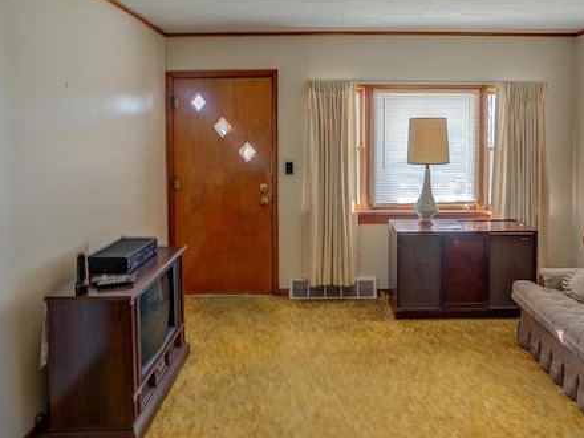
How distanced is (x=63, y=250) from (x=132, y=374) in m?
0.84

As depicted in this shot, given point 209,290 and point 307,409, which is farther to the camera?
point 209,290

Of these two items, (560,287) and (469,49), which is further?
(469,49)

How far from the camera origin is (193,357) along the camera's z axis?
12.1 ft

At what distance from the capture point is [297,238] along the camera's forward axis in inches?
196

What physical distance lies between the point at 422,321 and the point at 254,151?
208 centimetres

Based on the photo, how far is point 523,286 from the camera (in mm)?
3642

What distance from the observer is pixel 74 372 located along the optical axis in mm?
2624

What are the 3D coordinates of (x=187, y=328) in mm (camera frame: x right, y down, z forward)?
(-790, 837, 4254)

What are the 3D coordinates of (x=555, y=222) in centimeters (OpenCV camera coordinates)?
(242, 3, 483)

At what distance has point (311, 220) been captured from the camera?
4.88 m

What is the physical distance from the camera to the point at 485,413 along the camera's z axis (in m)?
2.78

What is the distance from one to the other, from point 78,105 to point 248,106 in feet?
6.28

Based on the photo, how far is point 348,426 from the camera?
8.94ft

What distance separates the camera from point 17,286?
8.60 ft

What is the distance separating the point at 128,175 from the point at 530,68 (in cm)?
352

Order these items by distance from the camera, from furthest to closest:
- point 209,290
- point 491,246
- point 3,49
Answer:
point 209,290 → point 491,246 → point 3,49

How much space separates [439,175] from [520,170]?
70 cm

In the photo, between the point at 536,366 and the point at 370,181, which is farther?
the point at 370,181

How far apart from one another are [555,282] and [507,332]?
610mm

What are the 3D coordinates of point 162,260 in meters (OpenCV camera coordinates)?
(-0.76, 0.25, 3.30)

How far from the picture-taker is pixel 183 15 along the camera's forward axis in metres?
4.17

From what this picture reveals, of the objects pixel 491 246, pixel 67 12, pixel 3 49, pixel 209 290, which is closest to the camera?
pixel 3 49
